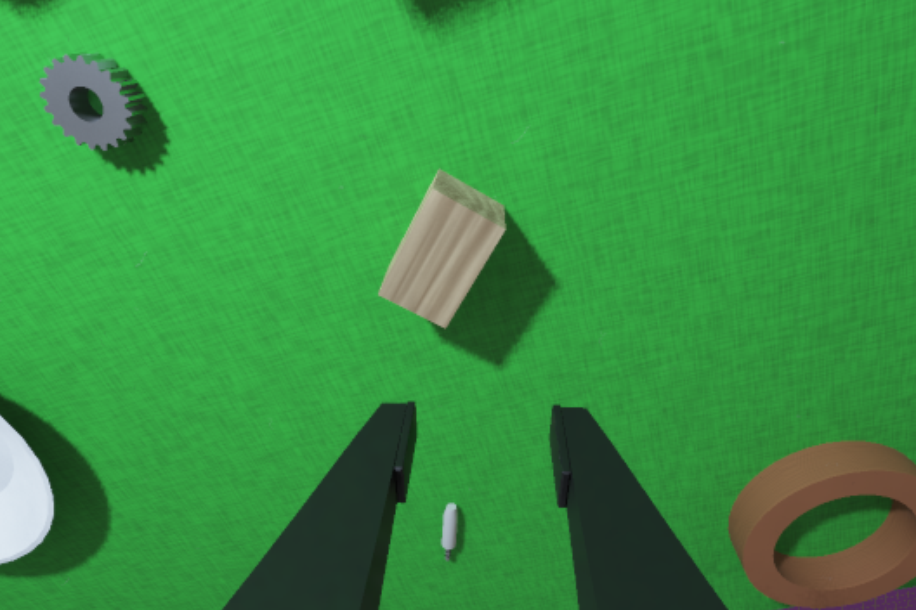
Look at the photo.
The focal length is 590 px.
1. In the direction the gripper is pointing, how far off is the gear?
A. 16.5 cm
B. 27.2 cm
A
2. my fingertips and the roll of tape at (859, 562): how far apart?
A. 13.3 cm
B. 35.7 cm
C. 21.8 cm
B
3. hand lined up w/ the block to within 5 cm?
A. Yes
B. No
A
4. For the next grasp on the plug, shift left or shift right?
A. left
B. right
A
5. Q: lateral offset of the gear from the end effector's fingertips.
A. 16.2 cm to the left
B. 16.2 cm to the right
A
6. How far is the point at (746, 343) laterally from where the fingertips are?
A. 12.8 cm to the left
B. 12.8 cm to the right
B
